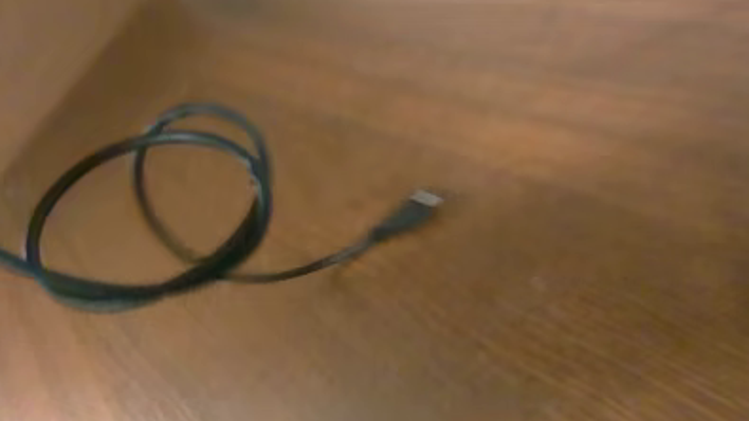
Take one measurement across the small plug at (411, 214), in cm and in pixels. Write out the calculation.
Physical size ≈ 4.5 cm
Edges: (380, 242), (434, 194)
Size in pixels = √((434 − 380)² + (242 − 194)²) = 72 px
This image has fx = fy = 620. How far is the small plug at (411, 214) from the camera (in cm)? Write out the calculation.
Depth = focal length × physical size / size in pixels = 620 × 4.5 / 72 = 38.8 cm
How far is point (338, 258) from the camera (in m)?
0.399
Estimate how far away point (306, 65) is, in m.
0.558
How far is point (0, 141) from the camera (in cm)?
91.7
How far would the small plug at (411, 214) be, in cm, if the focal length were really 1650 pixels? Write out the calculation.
Depth = focal length × physical size / size in pixels = 1650 × 4.5 / 72 = 103.1 cm
